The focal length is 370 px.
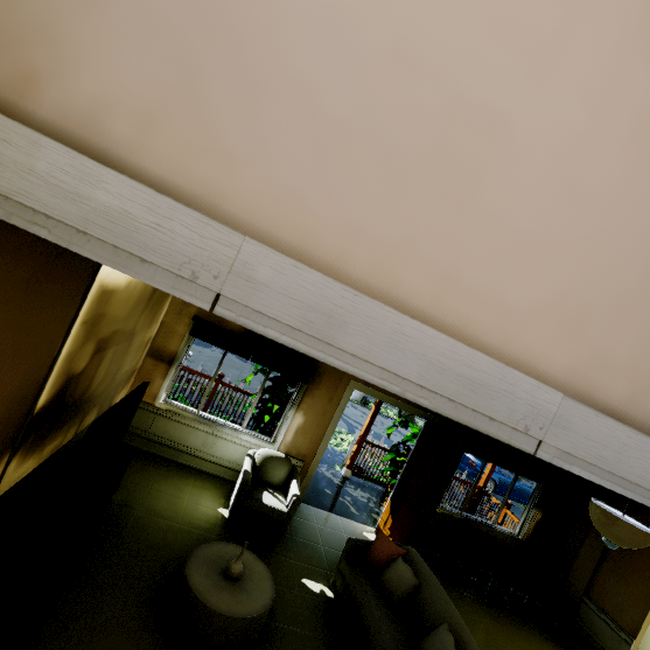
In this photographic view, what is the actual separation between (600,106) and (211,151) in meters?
1.07

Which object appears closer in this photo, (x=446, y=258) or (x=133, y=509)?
(x=446, y=258)

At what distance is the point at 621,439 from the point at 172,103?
1.55m

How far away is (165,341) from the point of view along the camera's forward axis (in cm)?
555

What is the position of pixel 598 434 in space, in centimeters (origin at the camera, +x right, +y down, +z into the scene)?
(82, 33, 112)

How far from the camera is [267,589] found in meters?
3.57

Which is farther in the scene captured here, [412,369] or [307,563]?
[307,563]

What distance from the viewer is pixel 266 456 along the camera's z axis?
17.5 ft

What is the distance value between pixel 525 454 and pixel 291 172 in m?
7.56

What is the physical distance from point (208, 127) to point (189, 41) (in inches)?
7.4

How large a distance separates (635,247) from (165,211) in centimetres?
131

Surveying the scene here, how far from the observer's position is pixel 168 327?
5.54m

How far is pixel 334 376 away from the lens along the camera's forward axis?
6059mm

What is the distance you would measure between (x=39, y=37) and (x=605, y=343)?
5.33 ft

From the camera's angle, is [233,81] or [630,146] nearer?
[233,81]

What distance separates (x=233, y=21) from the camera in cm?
86

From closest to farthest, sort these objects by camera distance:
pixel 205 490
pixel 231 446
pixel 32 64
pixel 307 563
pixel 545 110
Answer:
pixel 32 64 < pixel 545 110 < pixel 307 563 < pixel 205 490 < pixel 231 446

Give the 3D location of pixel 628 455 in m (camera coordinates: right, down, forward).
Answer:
(0.94, 0.40, 1.15)

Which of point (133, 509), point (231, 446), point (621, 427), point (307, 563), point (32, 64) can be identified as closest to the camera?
point (32, 64)

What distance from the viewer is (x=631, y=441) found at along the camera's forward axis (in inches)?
45.2

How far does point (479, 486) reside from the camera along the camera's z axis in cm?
886

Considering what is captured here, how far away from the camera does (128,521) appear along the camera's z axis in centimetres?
414

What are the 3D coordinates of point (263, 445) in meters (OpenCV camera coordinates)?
(-0.98, 1.91, 5.94)
